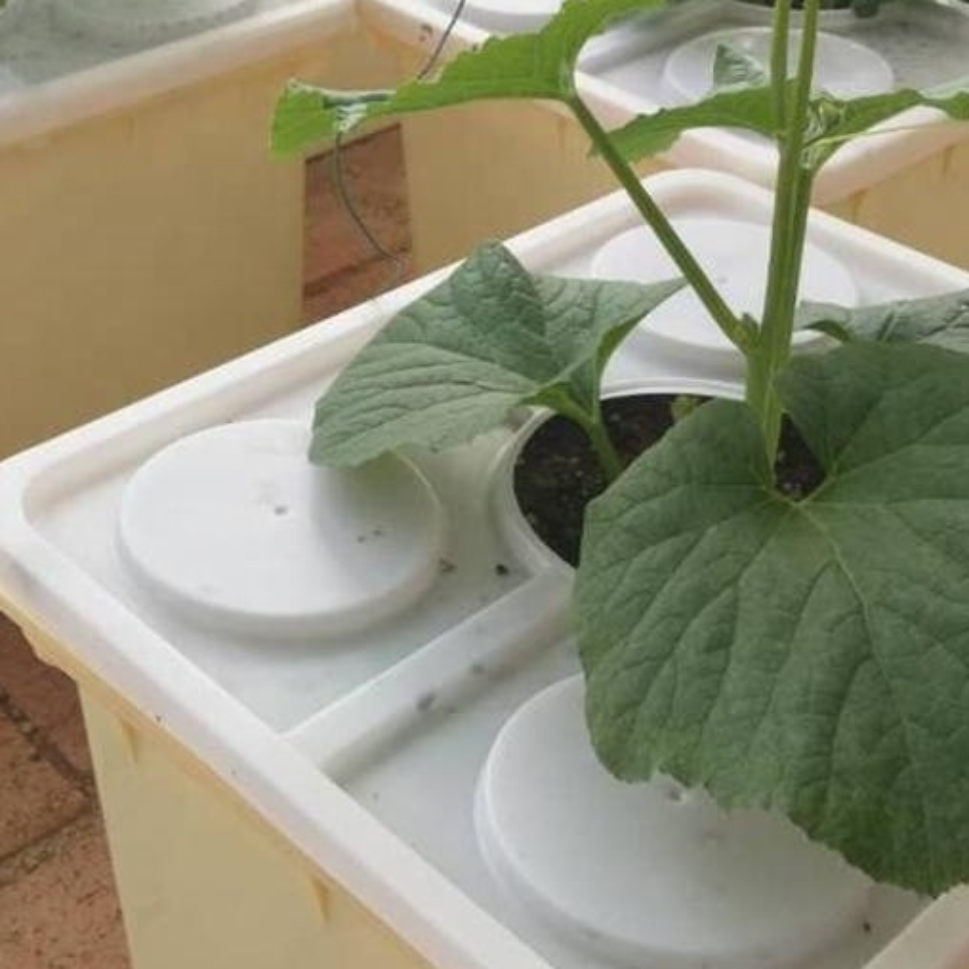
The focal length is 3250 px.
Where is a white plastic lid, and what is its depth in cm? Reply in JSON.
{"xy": [653, 859], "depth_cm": 92.0}
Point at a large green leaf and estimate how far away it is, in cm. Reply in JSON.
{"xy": [891, 605], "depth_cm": 89.8}
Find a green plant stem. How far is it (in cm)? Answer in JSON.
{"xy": [784, 212], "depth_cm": 99.7}
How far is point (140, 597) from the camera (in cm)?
102.2
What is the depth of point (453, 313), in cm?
107.1
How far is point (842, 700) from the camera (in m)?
0.881
